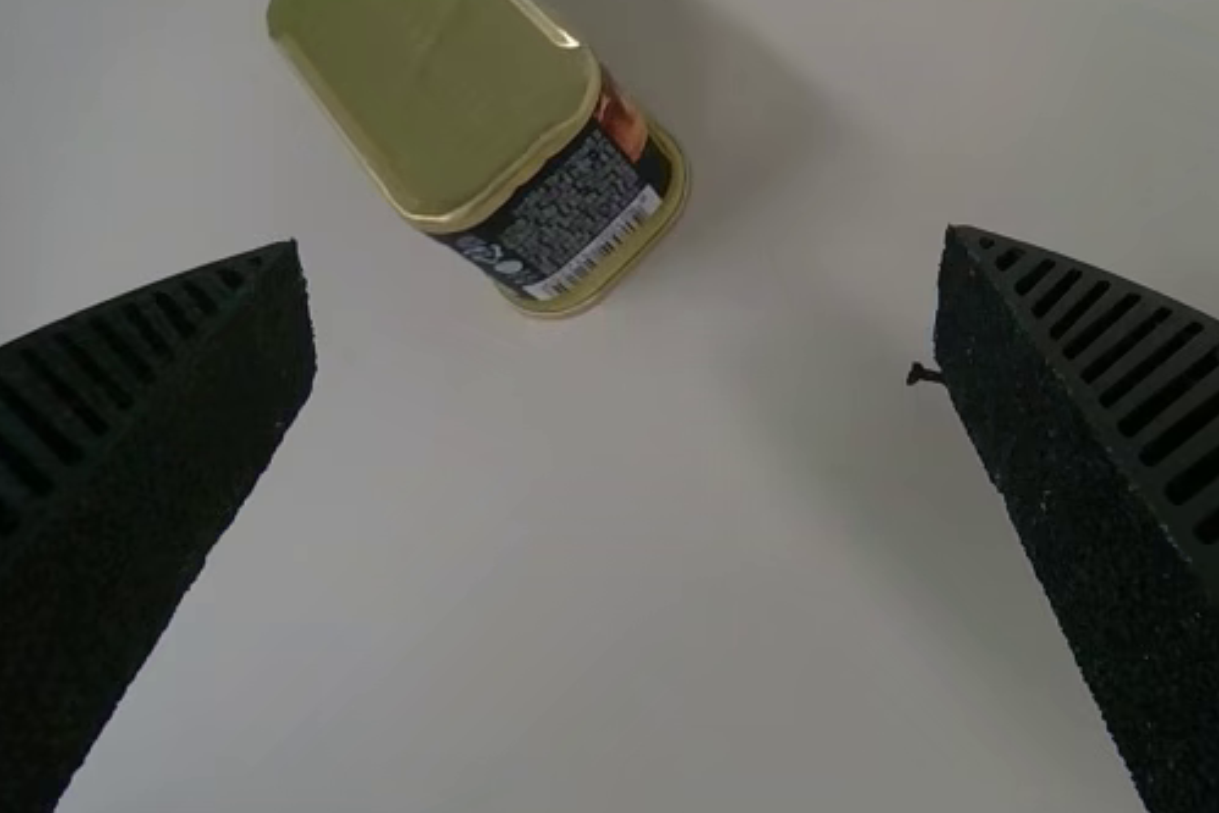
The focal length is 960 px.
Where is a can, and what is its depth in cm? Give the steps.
Location: (480, 113)
Edge pixels: (383, 191), (554, 20)
Size in pixels = √((554 − 383)² + (191 − 20)²) = 242 px
Actual size ≈ 4.9 cm
Distance = focal length × actual size ÷ size in pixels = 960 × 4.9 ÷ 242 = 19.4 cm
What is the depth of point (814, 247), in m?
0.211
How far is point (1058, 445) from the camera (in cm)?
9.1
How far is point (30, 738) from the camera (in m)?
0.071
